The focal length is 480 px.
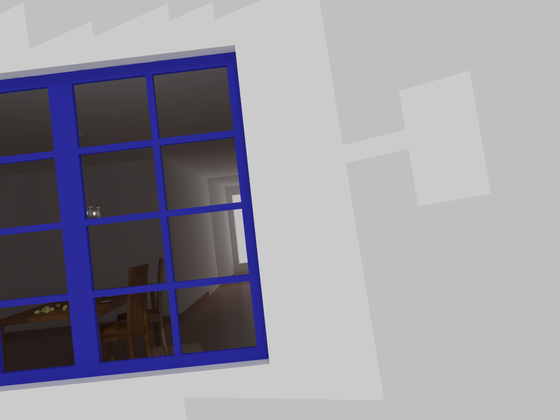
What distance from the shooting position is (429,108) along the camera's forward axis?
2.15 meters

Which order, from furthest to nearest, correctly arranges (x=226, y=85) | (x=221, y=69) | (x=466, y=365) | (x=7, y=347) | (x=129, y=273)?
(x=7, y=347) → (x=129, y=273) → (x=226, y=85) → (x=221, y=69) → (x=466, y=365)

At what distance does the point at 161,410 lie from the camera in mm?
2153

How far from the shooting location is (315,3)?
2.17 metres

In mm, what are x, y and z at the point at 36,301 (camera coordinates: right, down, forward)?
(-1133, 424, 2261)

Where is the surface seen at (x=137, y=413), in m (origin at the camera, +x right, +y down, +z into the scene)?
(-0.63, 0.91, 2.16)

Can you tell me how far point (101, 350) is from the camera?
4241mm

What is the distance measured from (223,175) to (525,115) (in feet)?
30.0

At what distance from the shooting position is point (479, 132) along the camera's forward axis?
2137 millimetres

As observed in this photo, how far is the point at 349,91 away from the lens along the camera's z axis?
2157mm

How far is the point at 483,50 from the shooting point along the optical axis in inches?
84.4

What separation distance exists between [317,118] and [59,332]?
6727mm

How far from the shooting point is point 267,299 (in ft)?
7.05

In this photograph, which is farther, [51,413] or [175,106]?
[175,106]

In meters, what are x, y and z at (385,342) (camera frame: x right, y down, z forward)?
(0.46, 0.58, 2.13)

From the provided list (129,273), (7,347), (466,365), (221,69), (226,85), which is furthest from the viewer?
(7,347)

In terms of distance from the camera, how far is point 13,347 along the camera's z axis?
6.72 metres

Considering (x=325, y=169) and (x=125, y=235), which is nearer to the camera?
(x=325, y=169)

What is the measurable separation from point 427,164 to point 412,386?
3.20ft

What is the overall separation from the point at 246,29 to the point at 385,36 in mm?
621

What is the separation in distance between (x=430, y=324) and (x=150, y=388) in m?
1.27

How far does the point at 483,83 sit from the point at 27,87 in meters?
2.10
